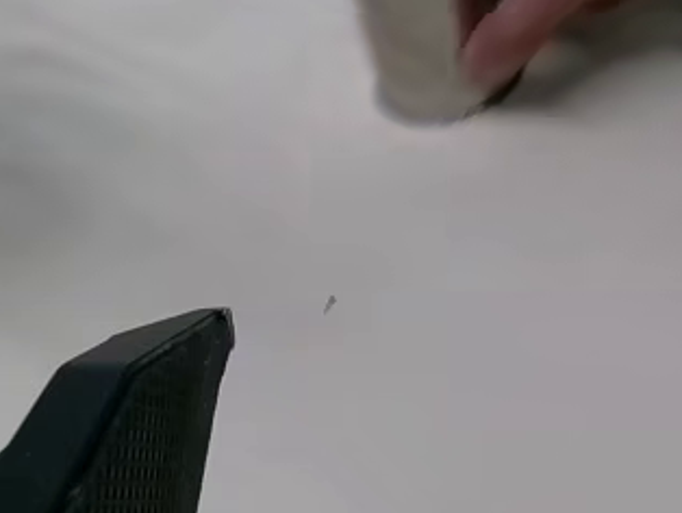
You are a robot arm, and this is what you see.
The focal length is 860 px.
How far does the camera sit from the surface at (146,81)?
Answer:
38.5 centimeters or so.
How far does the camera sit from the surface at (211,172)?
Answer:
33.1 centimeters or so.
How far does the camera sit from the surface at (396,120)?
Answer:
31.9 centimeters or so.
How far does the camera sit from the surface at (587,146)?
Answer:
28.0 centimeters or so.
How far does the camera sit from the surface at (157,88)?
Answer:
37.9 centimeters or so.
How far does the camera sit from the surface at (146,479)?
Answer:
7.6 centimeters or so.
